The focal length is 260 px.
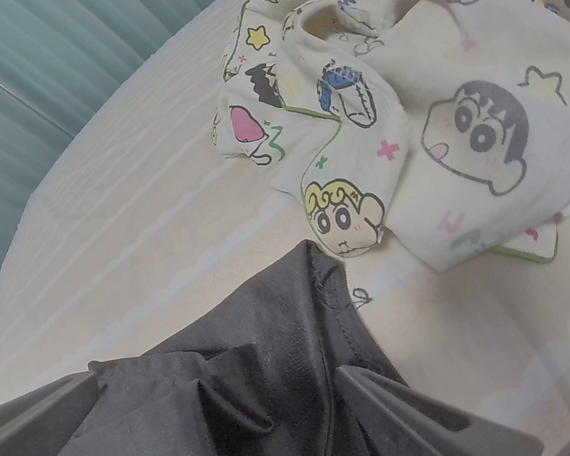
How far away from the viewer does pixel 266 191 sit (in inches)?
7.14

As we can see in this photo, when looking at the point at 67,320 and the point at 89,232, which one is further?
the point at 89,232

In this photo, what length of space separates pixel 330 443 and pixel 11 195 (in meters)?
2.018

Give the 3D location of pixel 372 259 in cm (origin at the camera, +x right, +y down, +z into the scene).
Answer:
(4.3, 1.5, 12.9)

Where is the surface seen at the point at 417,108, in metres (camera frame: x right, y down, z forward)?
(0.060, -0.051, 0.108)

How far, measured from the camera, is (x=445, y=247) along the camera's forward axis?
0.097m

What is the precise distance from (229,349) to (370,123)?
12.5cm

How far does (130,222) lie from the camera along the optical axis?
0.247m

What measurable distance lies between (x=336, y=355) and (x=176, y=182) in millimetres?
212

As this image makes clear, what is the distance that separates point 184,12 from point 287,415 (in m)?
1.579

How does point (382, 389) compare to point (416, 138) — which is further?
point (416, 138)

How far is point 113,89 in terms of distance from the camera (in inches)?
42.69

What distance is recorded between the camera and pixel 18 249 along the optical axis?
527mm

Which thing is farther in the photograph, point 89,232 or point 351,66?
point 89,232

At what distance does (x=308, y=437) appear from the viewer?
9.3 centimetres

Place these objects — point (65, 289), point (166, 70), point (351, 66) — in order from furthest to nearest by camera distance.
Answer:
point (166, 70)
point (65, 289)
point (351, 66)

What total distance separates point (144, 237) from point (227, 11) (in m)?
0.683

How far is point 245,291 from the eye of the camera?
13.6 centimetres

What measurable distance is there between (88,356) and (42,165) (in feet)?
5.329

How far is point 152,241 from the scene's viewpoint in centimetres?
21.3

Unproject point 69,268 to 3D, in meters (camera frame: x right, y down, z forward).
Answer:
(-0.289, 0.053, 0.270)

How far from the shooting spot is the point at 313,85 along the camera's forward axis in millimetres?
147

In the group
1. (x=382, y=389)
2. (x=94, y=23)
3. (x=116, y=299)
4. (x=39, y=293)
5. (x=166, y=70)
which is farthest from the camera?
(x=94, y=23)
